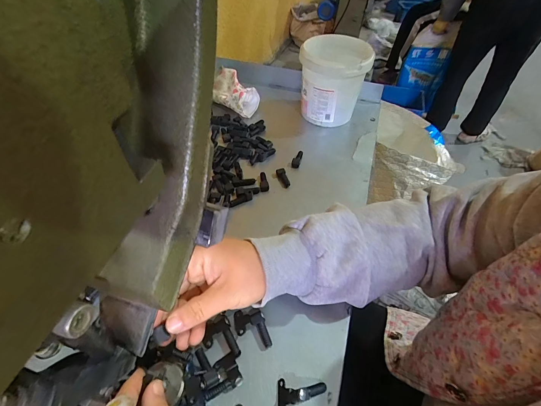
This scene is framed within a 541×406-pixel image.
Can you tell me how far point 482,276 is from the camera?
251 mm

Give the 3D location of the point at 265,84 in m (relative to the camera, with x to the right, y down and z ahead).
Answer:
(-0.010, -0.278, 0.673)

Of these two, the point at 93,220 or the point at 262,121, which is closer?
the point at 93,220

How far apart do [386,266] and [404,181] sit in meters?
0.42

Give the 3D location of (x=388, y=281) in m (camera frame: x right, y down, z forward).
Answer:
(0.125, 0.083, 0.300)

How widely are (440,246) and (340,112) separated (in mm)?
316

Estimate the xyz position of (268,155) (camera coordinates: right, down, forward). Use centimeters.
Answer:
(-0.3, -7.9, 48.0)

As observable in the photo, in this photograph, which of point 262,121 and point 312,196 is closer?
point 312,196

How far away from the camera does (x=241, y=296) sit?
0.24 meters

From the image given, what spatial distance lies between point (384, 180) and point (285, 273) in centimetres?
53.4

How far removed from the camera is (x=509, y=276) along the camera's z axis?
220 mm

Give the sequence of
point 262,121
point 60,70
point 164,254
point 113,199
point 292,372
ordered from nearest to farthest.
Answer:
point 60,70 < point 113,199 < point 164,254 < point 292,372 < point 262,121

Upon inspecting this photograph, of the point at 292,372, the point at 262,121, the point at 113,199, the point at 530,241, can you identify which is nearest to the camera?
the point at 113,199

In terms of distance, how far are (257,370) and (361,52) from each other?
21.51 inches

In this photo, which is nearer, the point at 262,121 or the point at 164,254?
the point at 164,254

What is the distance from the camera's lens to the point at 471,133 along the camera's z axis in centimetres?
182.0

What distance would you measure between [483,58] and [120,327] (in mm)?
1942

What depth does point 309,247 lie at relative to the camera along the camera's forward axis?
10.87 inches

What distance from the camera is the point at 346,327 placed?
305 millimetres

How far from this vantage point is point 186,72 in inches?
4.77

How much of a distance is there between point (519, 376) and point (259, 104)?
0.54 metres

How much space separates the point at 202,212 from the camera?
146 mm

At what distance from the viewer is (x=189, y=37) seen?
0.12 metres
